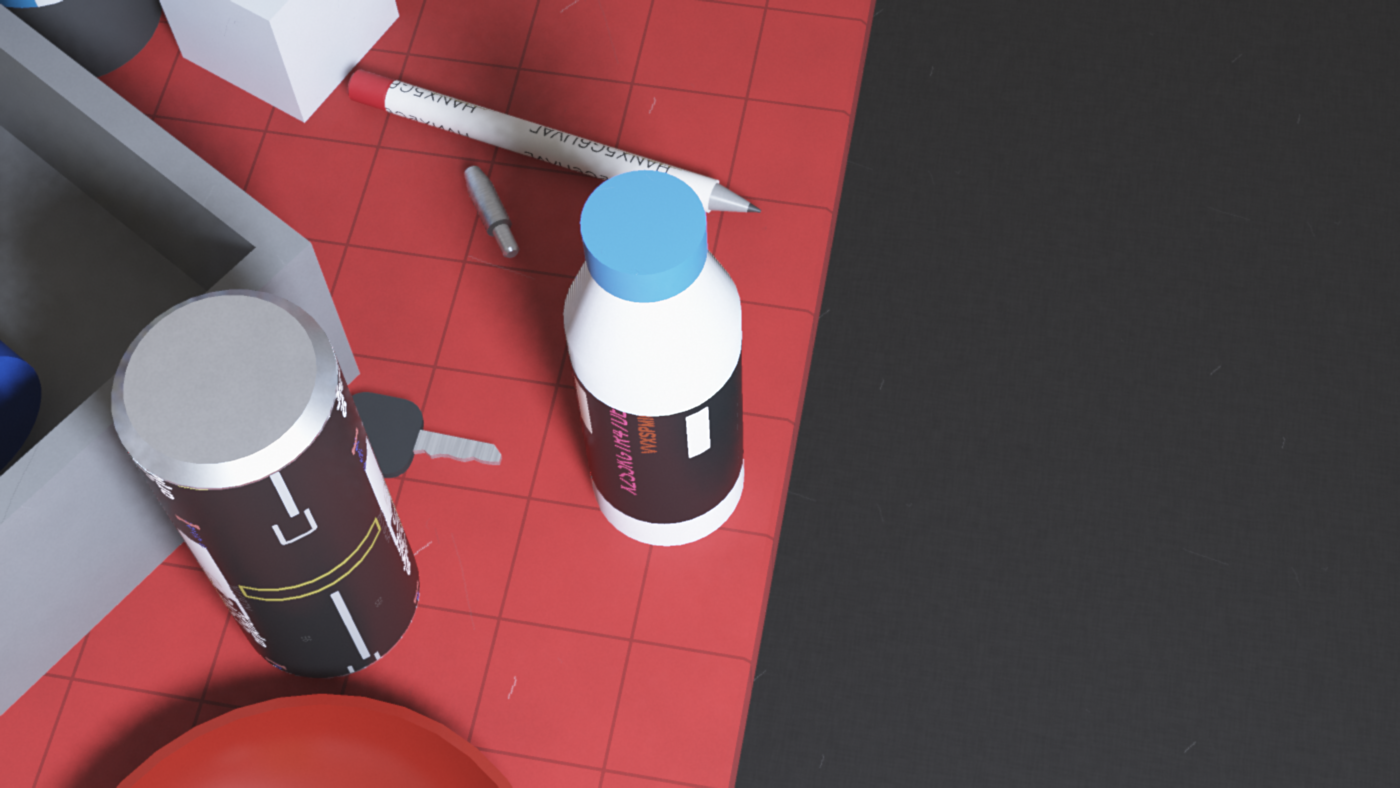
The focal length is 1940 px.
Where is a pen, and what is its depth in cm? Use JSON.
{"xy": [527, 137], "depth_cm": 63.4}
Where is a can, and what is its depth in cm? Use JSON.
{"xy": [269, 478], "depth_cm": 44.6}
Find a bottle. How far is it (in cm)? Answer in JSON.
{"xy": [656, 361], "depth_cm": 48.4}
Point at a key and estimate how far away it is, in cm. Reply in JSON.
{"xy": [408, 437], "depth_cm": 59.0}
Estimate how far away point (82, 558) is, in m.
0.541
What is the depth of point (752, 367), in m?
0.603
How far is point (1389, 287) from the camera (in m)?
1.374
